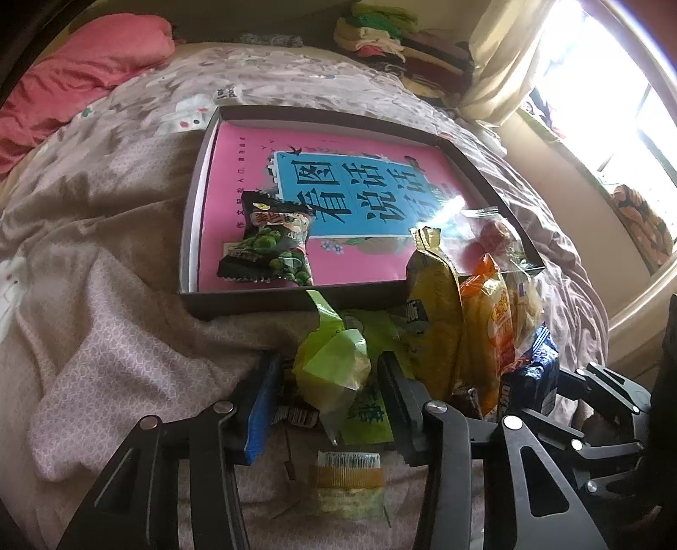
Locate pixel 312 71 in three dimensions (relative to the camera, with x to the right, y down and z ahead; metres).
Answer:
(-0.056, -0.583, 0.517)

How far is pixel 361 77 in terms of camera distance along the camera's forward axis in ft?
2.04

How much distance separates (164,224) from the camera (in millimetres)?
141

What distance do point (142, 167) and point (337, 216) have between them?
164mm

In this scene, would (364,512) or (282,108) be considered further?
(282,108)

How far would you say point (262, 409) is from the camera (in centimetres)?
8.4

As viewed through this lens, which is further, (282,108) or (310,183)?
(282,108)

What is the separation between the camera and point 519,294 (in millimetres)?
151

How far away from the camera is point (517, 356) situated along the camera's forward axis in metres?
0.14

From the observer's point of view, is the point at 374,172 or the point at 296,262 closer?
the point at 296,262

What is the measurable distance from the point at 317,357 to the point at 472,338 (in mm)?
96

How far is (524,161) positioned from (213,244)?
1906 millimetres

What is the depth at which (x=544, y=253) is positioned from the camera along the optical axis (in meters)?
0.30

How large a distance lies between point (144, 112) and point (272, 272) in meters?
0.33

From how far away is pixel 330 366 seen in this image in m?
0.09

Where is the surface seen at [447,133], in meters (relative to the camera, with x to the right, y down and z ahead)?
(0.241, -0.329, 0.440)

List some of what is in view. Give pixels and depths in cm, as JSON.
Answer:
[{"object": "dark shallow box", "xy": [254, 303], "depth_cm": 11.6}, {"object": "orange packet", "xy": [491, 317], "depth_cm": 12.9}, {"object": "light green packet", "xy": [334, 360], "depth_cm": 9.1}, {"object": "small green-and-yellow packet", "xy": [349, 482], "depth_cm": 8.7}, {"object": "blue packet", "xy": [531, 377], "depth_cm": 10.0}, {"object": "black-green pea packet", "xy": [271, 246], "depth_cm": 13.0}]

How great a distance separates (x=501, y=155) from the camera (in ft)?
3.67
